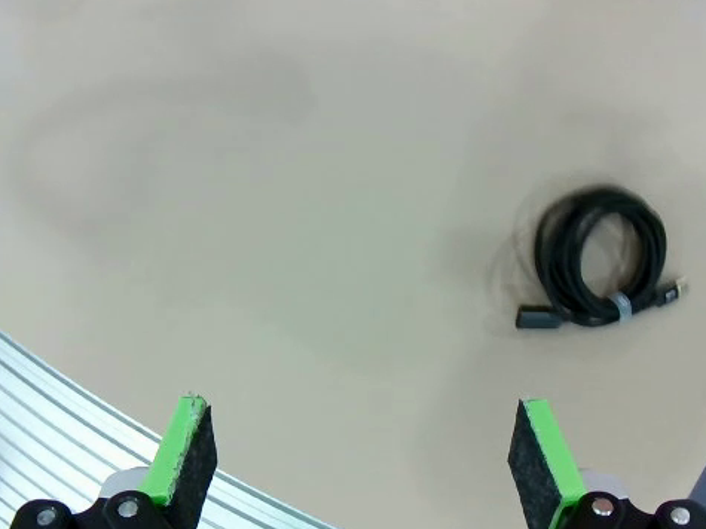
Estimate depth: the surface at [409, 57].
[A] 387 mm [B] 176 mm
[A] 387 mm
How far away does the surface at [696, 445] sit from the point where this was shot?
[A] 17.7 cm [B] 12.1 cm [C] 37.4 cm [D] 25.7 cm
[C] 37.4 cm
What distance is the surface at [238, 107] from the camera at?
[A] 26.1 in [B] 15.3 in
[B] 15.3 in
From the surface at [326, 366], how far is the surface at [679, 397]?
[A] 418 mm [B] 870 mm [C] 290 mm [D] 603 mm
[C] 290 mm
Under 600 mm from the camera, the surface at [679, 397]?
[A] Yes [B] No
[A] Yes
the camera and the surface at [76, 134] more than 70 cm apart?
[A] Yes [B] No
[B] No
